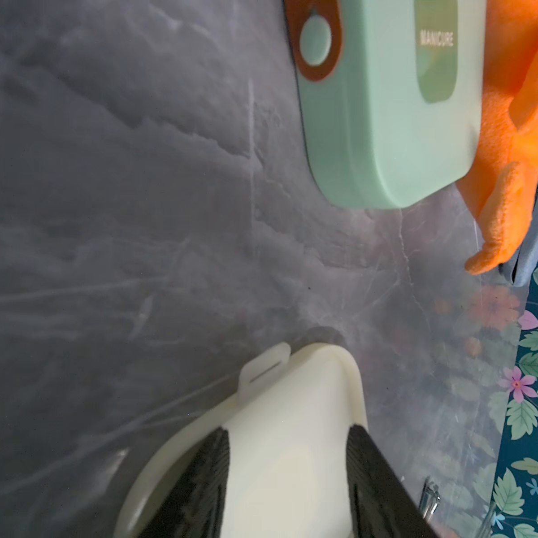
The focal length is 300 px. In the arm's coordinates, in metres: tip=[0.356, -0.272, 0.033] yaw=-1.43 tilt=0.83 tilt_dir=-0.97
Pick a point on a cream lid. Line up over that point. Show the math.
Cream lid: pixel (295, 396)
Going straight down, the gripper lands at: (260, 416)
Error right in the image ≈ 0.018 m
Error up in the image ≈ 0.000 m
Image right, in the arm's axes = (cos(yaw), sin(yaw)) = (cos(-1.43), sin(-1.43)) = (0.140, -0.990)
Image up, in the arm's axes = (-sin(yaw), cos(yaw)) = (0.990, 0.140)
Move = error right × image right + error up × image up = 0.018 × (0.140, -0.990) + 0.000 × (0.990, 0.140) = (0.003, -0.018) m
Target = tip + move = (0.356, -0.272) + (0.003, -0.018) = (0.359, -0.290) m
Length of the move = √(0.003² + (-0.018)²) = 0.018 m
Lined up before the move (within 0.02 m)? 0.018 < 0.02, so yes
